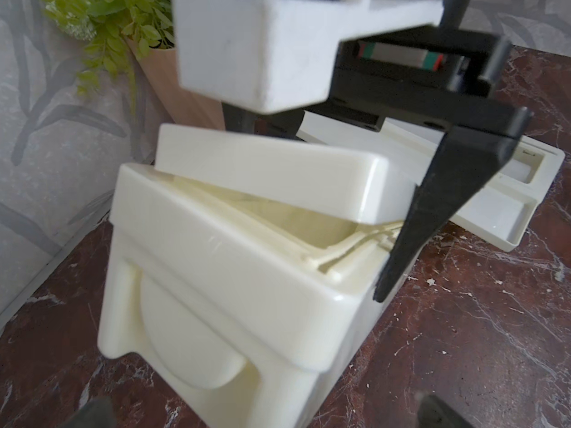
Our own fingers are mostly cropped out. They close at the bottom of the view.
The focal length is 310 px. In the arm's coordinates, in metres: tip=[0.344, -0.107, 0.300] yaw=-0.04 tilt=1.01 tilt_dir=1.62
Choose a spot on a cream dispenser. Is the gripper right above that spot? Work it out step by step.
Cream dispenser: pixel (230, 269)
Going straight down, the gripper lands at: (264, 411)
Error right in the image ≈ -0.005 m
Error up in the image ≈ 0.031 m
Image right, in the arm's axes = (cos(yaw), sin(yaw)) = (cos(-0.04), sin(-0.04)) = (0.999, -0.040)
Image up, in the arm's axes = (-sin(yaw), cos(yaw)) = (0.040, 0.999)
Move = error right × image right + error up × image up = -0.005 × (0.999, -0.040) + 0.031 × (0.040, 0.999) = (-0.004, 0.031) m
Goal = tip + move = (0.344, -0.107) + (-0.004, 0.031) = (0.340, -0.076) m
Distance to move = √((-0.004)² + 0.031²) = 0.031 m
Lined up (within 0.02 m)? 0.031 ≥ 0.02, so no
